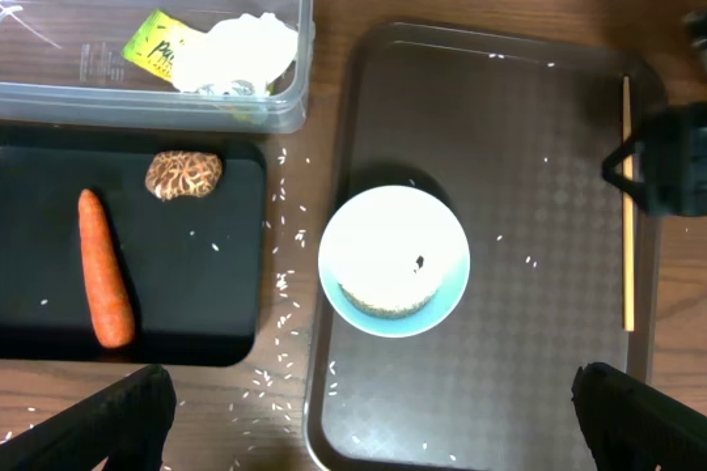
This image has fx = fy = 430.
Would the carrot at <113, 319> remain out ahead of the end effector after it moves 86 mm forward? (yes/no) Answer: Yes
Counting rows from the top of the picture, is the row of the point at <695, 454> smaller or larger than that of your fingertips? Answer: Larger
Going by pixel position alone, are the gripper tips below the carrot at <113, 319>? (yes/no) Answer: Yes
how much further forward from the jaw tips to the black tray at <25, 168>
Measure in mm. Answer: Around 290 mm
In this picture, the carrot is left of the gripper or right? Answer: Left
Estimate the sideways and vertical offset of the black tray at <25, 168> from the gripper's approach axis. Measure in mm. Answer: 311 mm to the left and 38 mm down
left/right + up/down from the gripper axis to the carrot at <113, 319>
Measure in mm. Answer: 214 mm to the left and 141 mm down
